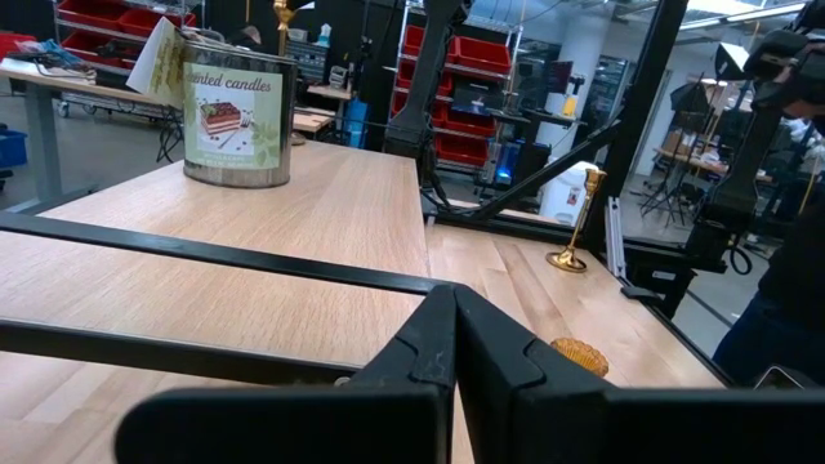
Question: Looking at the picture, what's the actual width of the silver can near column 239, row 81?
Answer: approximately 7.0 cm

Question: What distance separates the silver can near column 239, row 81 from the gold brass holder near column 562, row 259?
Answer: approximately 58.2 cm

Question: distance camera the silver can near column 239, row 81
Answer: approximately 27.2 cm

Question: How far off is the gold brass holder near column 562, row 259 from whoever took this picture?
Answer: approximately 70.4 cm

